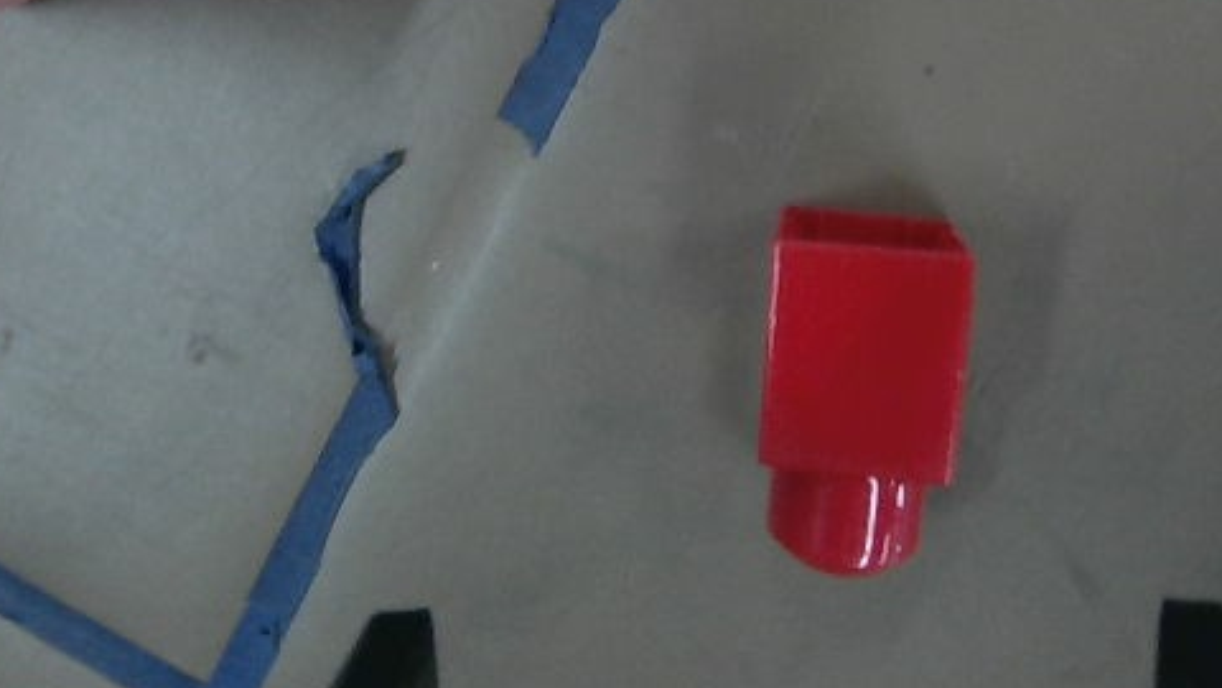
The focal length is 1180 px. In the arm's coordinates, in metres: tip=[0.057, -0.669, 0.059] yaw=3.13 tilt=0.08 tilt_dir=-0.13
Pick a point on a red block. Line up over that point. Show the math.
Red block: at (869, 289)
Going straight down, the gripper lands at: (792, 538)
Offset right in the image: about 0.013 m
Offset up in the image: about 0.042 m
Image right, in the arm's axes = (cos(yaw), sin(yaw)) = (cos(3.13), sin(3.13)) = (-1.000, 0.012)
Image up, in the arm's axes = (-sin(yaw), cos(yaw)) = (-0.012, -1.000)
Move = offset right * image right + offset up * image up = 0.013 * (-1.000, 0.012) + 0.042 * (-0.012, -1.000) = (-0.014, -0.042) m
Target = tip + move = (0.057, -0.669) + (-0.014, -0.042) = (0.043, -0.711) m
Distance to move = sqrt((-0.014)^2 + (-0.042)^2) = 0.044 m
Lined up before moving (within 0.02 m)? 0.044 >= 0.02, so no
